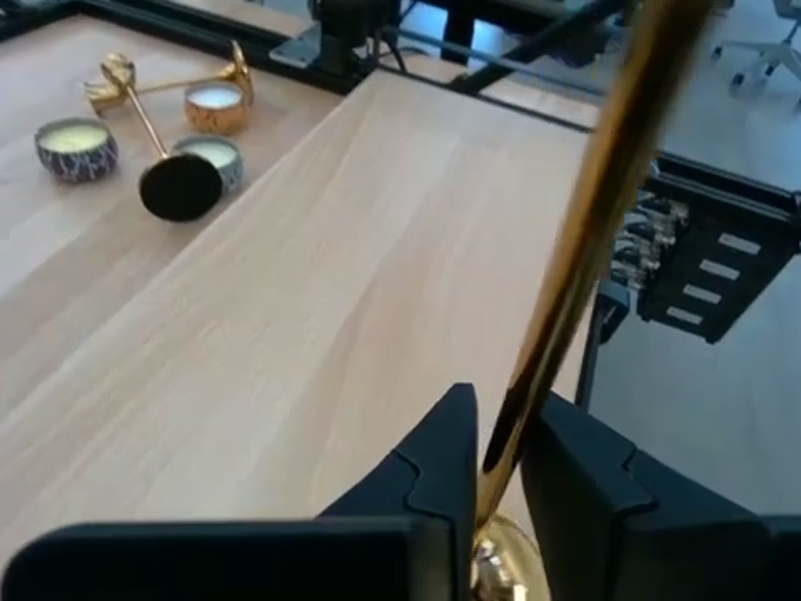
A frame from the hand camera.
Tell me the sideways offset of the slim gold stem seen at (524, 393) relative to the end effector. (Unit: millimeters)
Answer: right by 3
How far am I from the round knob seen at (504, 565), measured at the fingertips (millimeters)?
Answer: 97
What vertical offset, in the gripper frame, lies between the slim gold stem seen at (524, 393) and the gripper's approach axis (millimeters)?
Answer: up by 13
